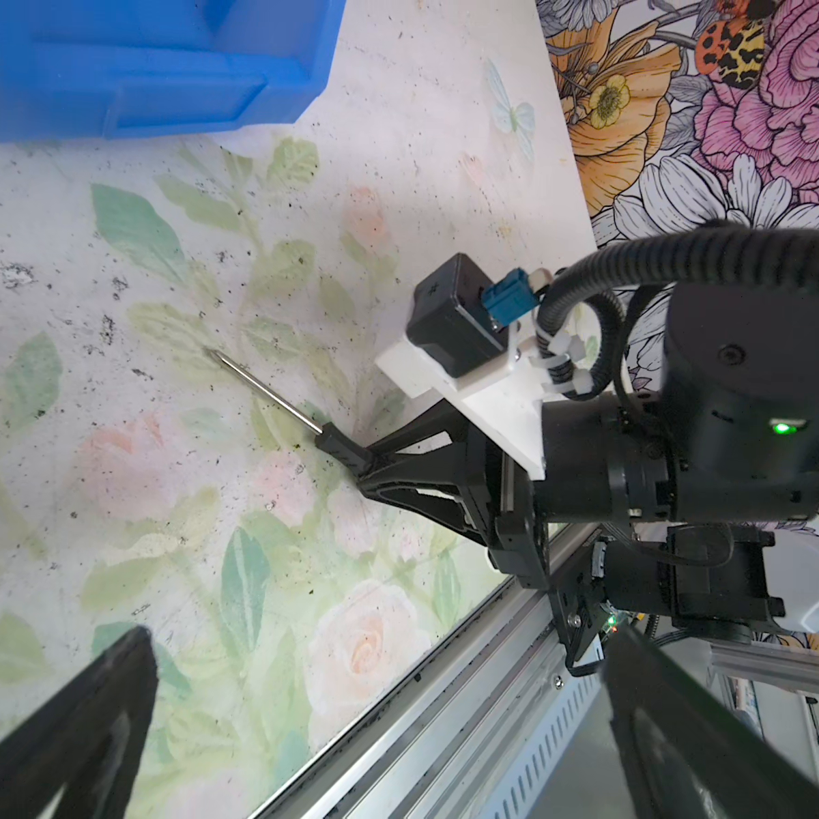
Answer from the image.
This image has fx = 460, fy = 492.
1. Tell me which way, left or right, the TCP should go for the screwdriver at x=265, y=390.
left
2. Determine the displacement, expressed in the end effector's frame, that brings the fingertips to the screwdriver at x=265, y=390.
left by 6.3 cm, down by 2.3 cm and forward by 16.5 cm
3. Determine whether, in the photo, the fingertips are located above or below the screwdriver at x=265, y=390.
below
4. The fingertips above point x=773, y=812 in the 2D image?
yes
